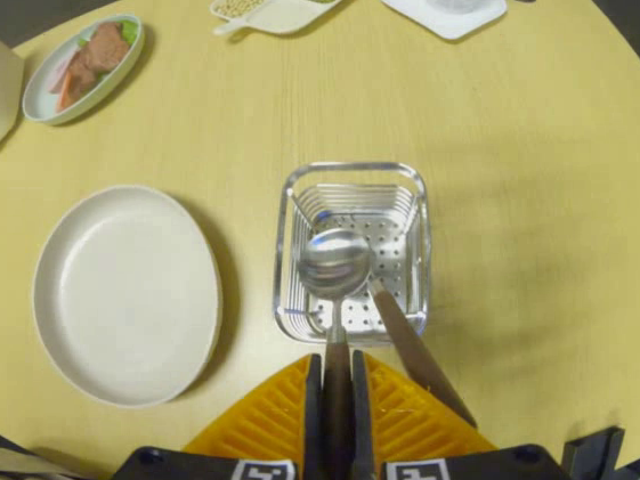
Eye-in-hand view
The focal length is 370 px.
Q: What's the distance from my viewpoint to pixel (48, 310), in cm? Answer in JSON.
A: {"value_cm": 28.4}
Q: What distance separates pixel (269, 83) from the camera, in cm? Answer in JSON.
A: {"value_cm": 35.0}
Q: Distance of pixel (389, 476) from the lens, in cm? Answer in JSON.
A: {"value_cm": 6.5}
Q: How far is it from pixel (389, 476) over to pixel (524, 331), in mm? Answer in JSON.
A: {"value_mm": 237}
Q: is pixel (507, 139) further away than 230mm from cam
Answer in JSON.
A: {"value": true}
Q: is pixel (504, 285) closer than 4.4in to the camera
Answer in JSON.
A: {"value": false}
